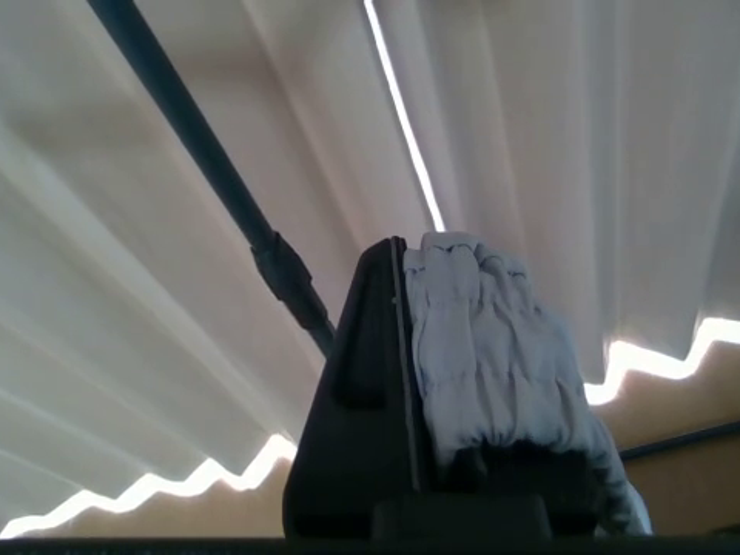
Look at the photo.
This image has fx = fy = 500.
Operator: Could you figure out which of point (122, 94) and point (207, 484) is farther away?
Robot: That's point (207, 484).
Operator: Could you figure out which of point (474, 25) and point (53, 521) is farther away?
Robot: That's point (53, 521).
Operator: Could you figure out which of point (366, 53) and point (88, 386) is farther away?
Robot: That's point (88, 386).
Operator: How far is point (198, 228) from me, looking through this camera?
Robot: Close to 0.723 m.
